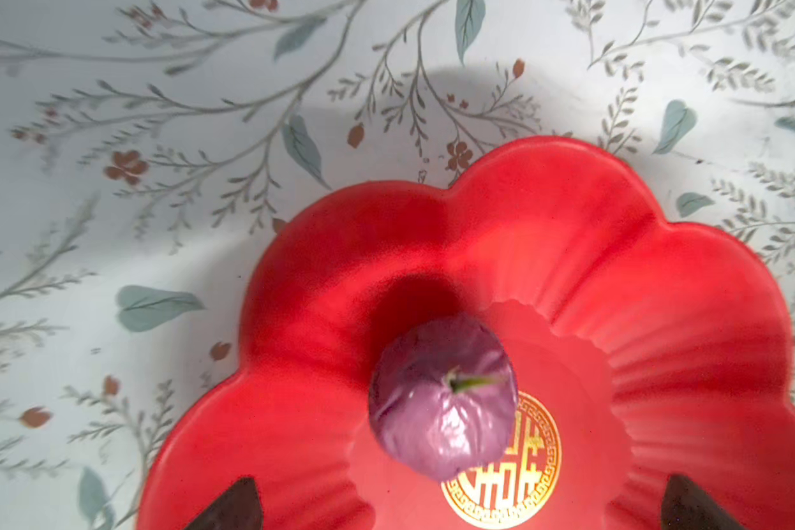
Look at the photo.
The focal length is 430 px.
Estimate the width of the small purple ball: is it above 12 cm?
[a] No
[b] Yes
a
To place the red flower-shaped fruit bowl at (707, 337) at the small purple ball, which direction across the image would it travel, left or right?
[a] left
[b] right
a
